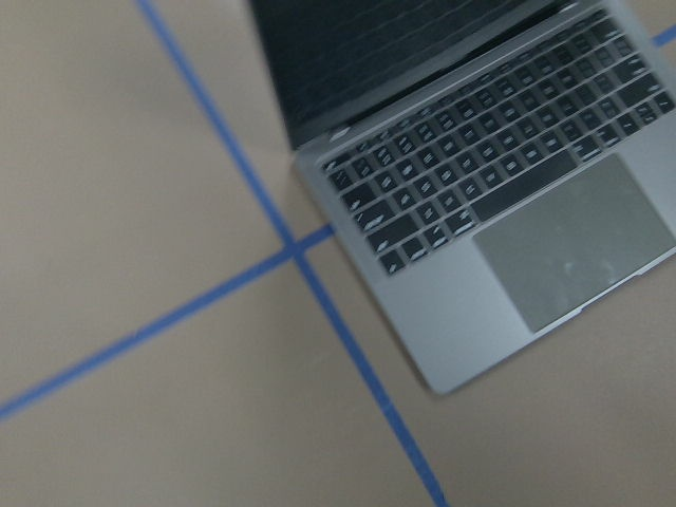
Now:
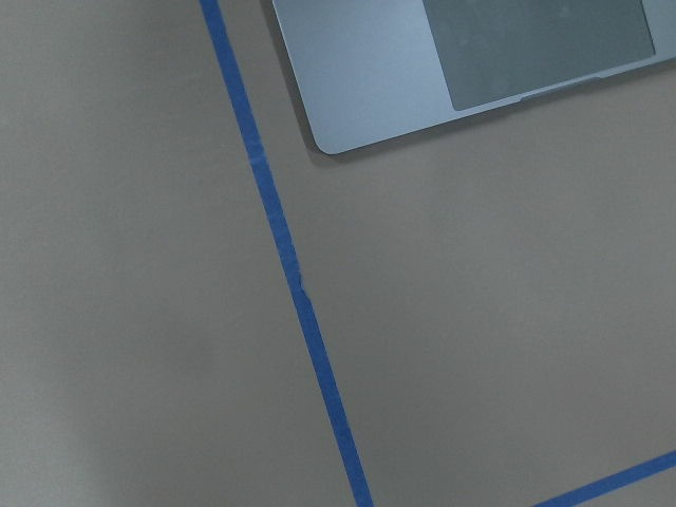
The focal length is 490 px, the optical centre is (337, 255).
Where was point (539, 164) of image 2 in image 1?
[610, 356]
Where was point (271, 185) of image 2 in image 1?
[403, 425]
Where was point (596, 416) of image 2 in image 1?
out of view
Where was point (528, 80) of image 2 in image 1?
[583, 294]
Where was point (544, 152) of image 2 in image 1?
[612, 345]
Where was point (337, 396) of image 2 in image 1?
out of view
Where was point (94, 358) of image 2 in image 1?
out of view
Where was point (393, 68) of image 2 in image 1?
[476, 311]
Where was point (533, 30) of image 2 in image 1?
[576, 254]
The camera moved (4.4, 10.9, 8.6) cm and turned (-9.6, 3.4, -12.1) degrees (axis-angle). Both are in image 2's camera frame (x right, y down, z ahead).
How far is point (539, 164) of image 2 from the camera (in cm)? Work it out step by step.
Match in image 1: (610, 356)
Lens distortion: small
Without the rotation = (610, 356) rotated by (9.6, -3.4, 12.1) degrees = (549, 320)
Parallax in y = 320 - 164 = 156 px
Pixels from centre = 320 - 255 = 65 px
Depth = (focal length · move down - pixels from centre · move ahead) / parallax = (490 · 10.9 - 65 · 8.6) / 156 = (5341 - 559) / 156 = 4782 / 156 = 30.7 cm
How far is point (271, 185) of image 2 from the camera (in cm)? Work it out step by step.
Match in image 1: (403, 425)
Lens distortion: small
Without the rotation = (403, 425) rotated by (9.6, -3.4, 12.1) degrees = (345, 344)
Parallax in y = 344 - 185 = 159 px
Pixels from centre = 344 - 255 = 89 px
Depth = (focal length · move down - pixels from centre · move ahead) / parallax = (490 · 10.9 - 89 · 8.6) / 159 = (5341 - 765.4) / 159 = 4575.6 / 159 = 28.8 cm
